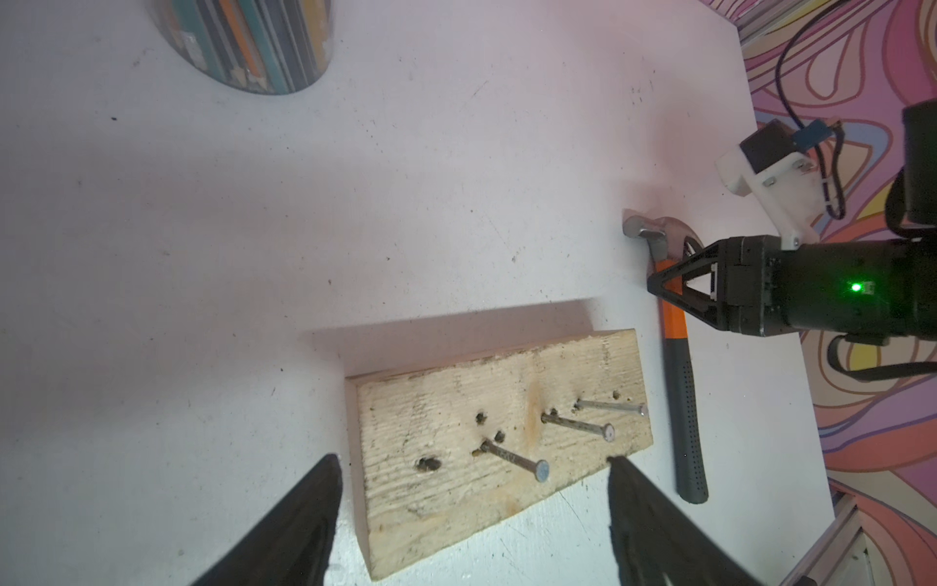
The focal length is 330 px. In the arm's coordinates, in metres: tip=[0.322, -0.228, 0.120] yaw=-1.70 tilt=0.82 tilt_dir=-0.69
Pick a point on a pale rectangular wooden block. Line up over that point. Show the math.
Pale rectangular wooden block: at (431, 406)
Going straight down, the gripper lands at: (397, 430)
Gap right in the image ≈ 0.016 m
Gap up in the image ≈ 0.009 m
Image right, in the arm's axes = (cos(yaw), sin(yaw)) = (cos(-1.70), sin(-1.70)) = (-0.129, -0.992)
Image up, in the arm's axes = (-sin(yaw), cos(yaw)) = (0.992, -0.129)
Move = gap right · image right + gap up · image up = 0.016 · (-0.129, -0.992) + 0.009 · (0.992, -0.129) = (0.007, -0.017) m
New position = tip + move = (0.322, -0.228) + (0.007, -0.017) = (0.329, -0.245) m
Distance to move = √(0.007² + (-0.017)²) = 0.018 m
Lined up already (within 0.02 m)? 0.018 < 0.02, so yes
